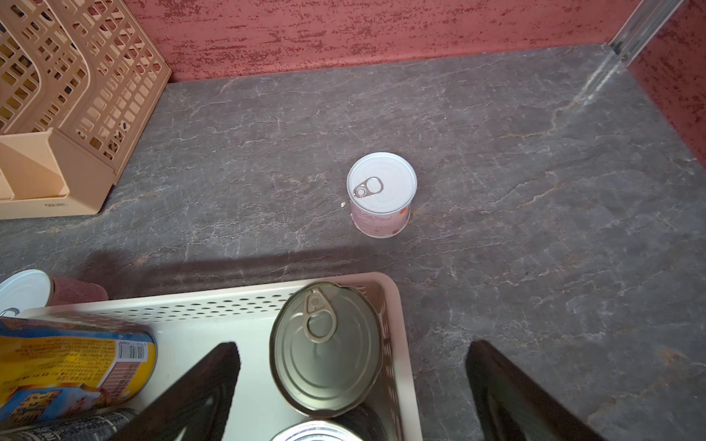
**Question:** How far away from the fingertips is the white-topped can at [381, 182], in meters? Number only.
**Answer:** 0.197

